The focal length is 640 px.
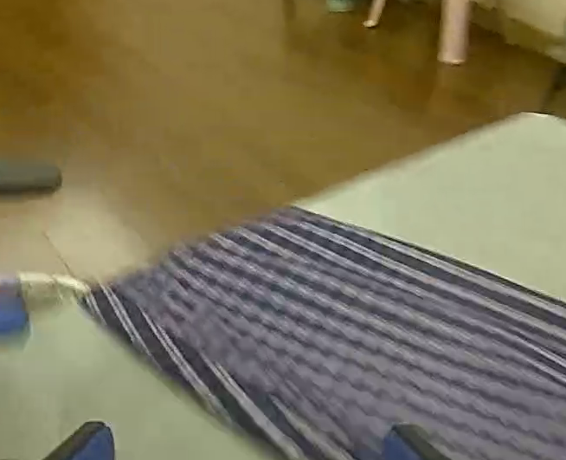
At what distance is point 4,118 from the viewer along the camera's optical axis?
1.589m

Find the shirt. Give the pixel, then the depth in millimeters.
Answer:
[504,360], 321 millimeters

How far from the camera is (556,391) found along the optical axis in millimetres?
305

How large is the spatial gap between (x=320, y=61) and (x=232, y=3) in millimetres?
573

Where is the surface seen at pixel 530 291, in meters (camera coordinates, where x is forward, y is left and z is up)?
(0.361, -0.146, -0.034)

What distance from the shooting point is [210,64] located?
180.0 centimetres

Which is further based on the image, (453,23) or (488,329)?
(453,23)

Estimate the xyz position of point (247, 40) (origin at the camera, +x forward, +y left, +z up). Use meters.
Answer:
(1.932, 0.106, 0.585)

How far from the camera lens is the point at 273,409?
0.991 feet

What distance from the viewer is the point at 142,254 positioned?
3.887 feet

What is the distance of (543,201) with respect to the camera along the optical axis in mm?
427

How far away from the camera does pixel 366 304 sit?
35.4 centimetres

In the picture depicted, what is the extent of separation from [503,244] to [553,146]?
0.139m

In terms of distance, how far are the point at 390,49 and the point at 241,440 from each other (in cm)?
178.1

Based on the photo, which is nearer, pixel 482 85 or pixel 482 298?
pixel 482 298

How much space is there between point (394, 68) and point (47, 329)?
5.327ft

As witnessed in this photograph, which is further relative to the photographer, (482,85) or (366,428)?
(482,85)

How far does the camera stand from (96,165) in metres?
1.410
